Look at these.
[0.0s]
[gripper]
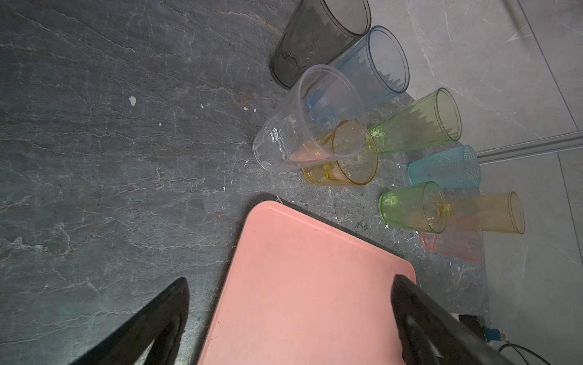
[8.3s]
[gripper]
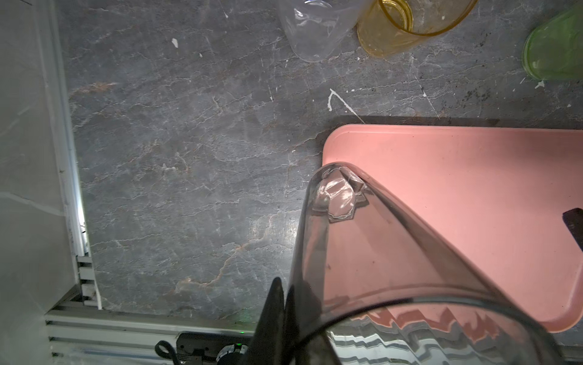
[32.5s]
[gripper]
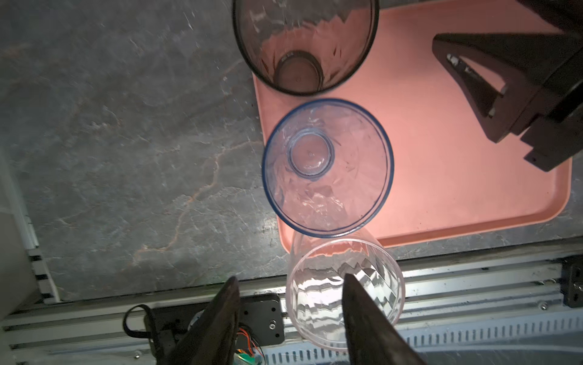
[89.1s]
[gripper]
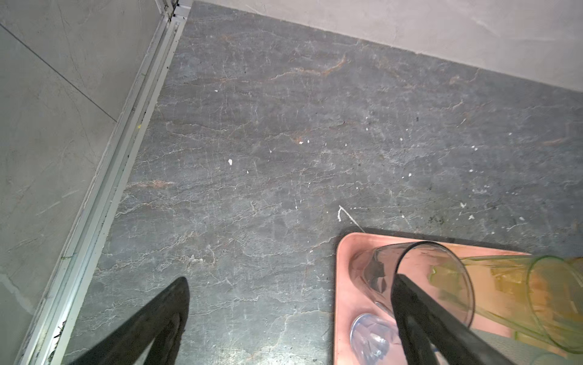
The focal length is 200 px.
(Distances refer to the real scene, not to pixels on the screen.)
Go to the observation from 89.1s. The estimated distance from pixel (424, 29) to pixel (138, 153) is 62.8cm.
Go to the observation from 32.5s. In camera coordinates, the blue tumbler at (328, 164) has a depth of 13.8cm.
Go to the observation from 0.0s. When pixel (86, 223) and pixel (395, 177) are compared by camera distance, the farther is pixel (395, 177).
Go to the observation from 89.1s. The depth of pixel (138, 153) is 33.5cm.
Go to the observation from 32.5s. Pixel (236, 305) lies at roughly 8.8cm from the camera.
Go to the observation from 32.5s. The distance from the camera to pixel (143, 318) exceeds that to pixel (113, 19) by 5.2cm.
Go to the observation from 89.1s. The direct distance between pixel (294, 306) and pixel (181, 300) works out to 25.6cm.
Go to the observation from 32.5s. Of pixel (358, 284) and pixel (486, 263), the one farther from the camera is pixel (486, 263).
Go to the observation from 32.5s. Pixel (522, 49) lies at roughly 10.3cm from the camera.
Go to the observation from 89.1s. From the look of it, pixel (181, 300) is 8.9cm from the camera.
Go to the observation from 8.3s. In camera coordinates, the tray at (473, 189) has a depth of 27.2cm.
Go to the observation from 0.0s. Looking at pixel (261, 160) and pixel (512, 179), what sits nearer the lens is pixel (261, 160).
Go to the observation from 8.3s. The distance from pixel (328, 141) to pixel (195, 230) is 22.4cm.
